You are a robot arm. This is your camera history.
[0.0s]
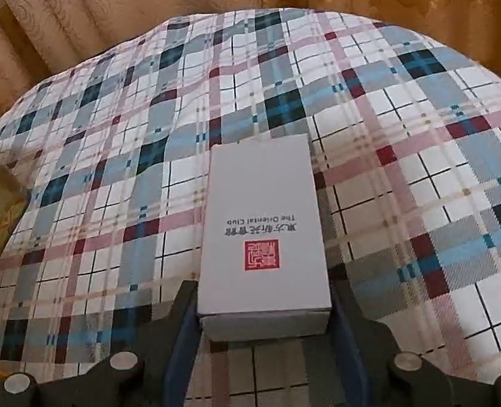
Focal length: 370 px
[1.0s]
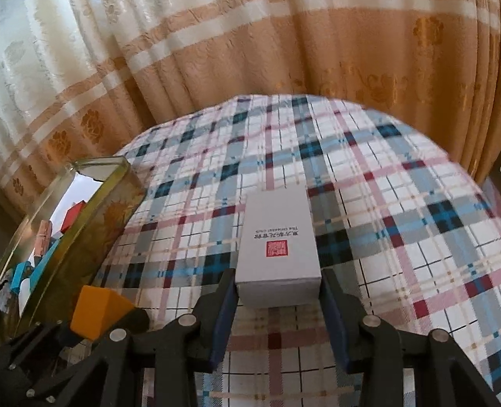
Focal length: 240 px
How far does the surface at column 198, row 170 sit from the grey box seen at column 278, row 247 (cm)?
~16.8 cm
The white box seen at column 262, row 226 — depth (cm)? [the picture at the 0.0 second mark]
~11.6 cm
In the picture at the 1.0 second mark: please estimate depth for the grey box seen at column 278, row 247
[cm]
~11.9 cm
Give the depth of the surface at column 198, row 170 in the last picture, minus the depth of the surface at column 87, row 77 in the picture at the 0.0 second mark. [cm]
-5.0 cm
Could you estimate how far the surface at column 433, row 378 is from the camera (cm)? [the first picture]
~6.7 cm
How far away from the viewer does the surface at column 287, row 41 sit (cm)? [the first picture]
~22.8 cm
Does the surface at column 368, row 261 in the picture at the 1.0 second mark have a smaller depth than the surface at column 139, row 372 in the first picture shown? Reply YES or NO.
NO
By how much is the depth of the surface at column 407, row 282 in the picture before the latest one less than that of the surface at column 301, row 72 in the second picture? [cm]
27.0 cm
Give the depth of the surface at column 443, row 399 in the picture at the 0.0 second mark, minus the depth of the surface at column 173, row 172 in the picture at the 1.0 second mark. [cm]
-21.6 cm
